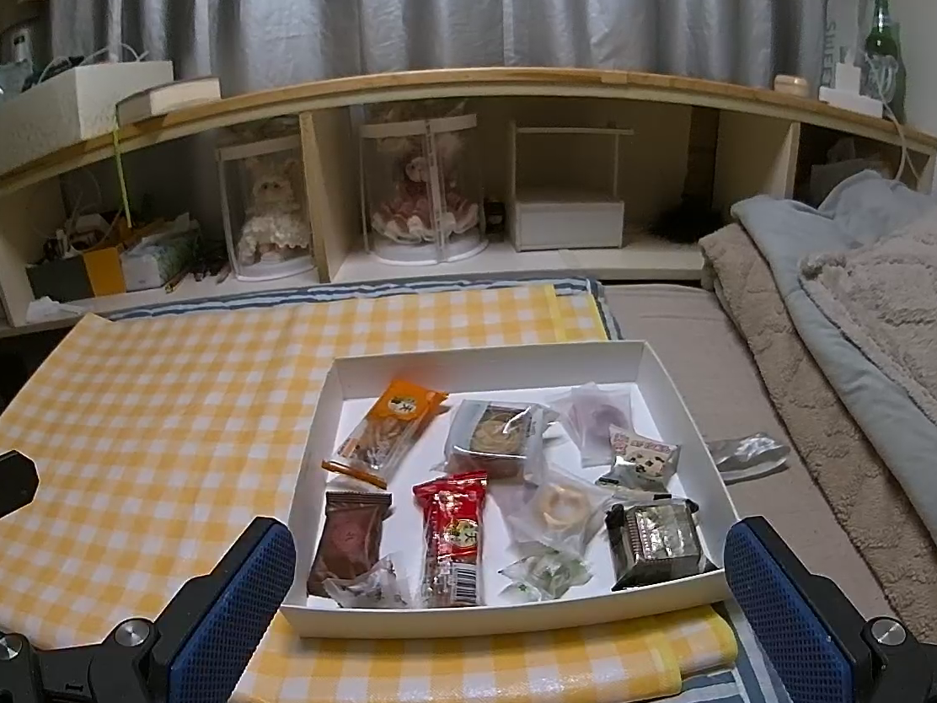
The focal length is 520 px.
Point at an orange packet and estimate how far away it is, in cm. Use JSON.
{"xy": [393, 424], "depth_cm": 44.1}
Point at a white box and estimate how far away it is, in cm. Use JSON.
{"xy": [486, 371], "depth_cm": 50.6}
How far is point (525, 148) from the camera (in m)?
0.747
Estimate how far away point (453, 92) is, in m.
0.574
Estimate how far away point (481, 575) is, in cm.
33.6
